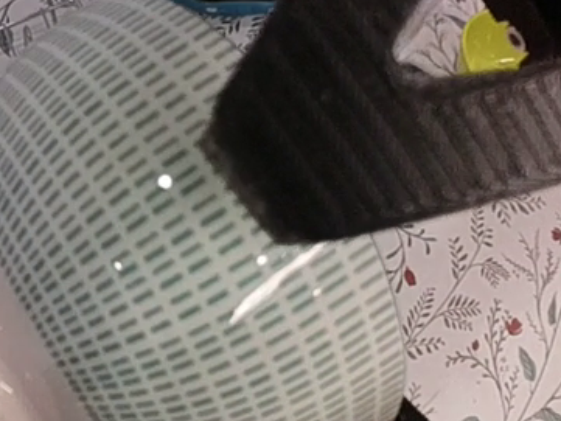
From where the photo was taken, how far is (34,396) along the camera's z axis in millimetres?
67

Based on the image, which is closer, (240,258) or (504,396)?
(240,258)

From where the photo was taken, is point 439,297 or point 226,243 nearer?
point 226,243

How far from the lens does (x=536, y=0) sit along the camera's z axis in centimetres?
8.9

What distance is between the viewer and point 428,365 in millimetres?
302

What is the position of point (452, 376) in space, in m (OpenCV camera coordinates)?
(0.106, 0.100, 0.301)

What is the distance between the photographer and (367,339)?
0.230 feet

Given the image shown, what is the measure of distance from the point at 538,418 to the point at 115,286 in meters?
0.32

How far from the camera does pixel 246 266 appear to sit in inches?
2.47

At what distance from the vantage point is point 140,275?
0.201 ft

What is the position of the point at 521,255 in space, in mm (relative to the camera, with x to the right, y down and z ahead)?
(166, 33, 342)

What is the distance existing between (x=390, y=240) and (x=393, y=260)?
1.3 centimetres

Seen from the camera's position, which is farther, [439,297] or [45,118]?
[439,297]

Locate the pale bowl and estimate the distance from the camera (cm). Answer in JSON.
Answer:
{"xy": [168, 289], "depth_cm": 6.1}

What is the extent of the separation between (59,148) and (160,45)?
20 millimetres

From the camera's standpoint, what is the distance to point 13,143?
66 millimetres

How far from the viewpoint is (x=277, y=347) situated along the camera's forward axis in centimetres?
6.5

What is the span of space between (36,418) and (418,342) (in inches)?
10.66
